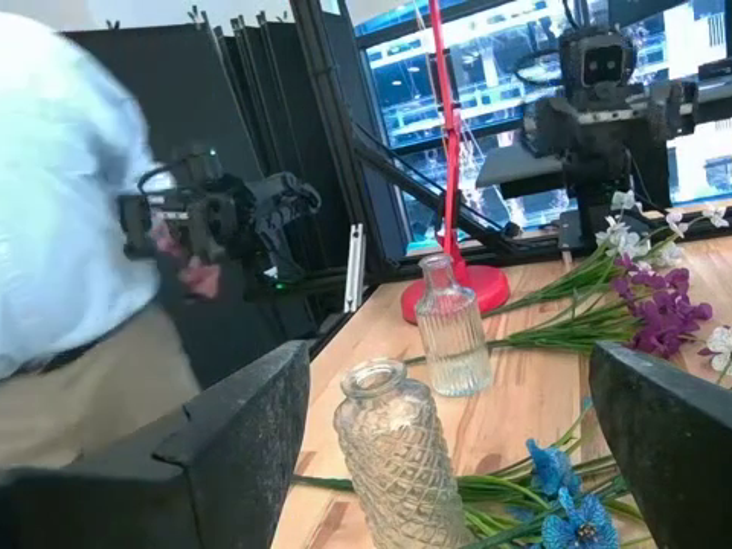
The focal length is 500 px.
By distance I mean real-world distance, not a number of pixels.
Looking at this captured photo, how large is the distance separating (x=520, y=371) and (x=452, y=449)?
0.117 meters

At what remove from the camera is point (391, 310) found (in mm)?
705

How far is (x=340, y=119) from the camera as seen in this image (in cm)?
76.1

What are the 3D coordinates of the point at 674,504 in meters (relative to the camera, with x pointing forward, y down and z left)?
(0.075, 0.037, -0.050)

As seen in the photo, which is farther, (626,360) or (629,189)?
(629,189)

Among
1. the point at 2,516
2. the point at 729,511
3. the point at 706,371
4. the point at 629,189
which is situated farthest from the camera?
the point at 629,189

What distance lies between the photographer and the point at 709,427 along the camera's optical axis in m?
0.067

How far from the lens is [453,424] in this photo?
0.413 metres

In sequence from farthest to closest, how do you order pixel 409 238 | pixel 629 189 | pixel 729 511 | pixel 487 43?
pixel 487 43, pixel 409 238, pixel 629 189, pixel 729 511

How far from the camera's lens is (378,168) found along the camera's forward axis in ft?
2.607

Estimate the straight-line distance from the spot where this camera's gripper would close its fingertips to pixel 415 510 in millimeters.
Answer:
135

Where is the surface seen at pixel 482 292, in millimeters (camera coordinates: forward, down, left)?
(617, 22, -148)

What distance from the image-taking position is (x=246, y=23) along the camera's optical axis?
7.681 feet

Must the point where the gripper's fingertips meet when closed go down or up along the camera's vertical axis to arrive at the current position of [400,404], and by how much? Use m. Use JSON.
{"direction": "down", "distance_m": 0.037}

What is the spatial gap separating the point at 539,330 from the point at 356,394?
0.331 m

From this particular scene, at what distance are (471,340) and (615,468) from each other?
0.164 meters

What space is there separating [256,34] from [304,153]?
0.562 metres

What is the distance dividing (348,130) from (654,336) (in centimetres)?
53.0

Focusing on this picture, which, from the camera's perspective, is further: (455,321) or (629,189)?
(629,189)

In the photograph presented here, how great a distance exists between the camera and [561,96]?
20.19 inches

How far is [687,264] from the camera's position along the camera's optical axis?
1.870ft

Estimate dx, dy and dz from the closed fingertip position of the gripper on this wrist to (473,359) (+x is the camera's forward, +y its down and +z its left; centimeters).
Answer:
(34.2, 5.9, -7.9)

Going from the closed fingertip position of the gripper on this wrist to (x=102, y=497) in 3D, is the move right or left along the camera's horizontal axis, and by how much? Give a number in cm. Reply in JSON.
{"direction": "left", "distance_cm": 4.3}

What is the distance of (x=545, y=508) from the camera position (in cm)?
28.8

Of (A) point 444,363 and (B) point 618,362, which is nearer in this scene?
(B) point 618,362

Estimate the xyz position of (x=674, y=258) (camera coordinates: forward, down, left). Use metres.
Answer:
(0.586, -0.020, -0.386)

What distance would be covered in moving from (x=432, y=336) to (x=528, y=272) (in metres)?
0.303
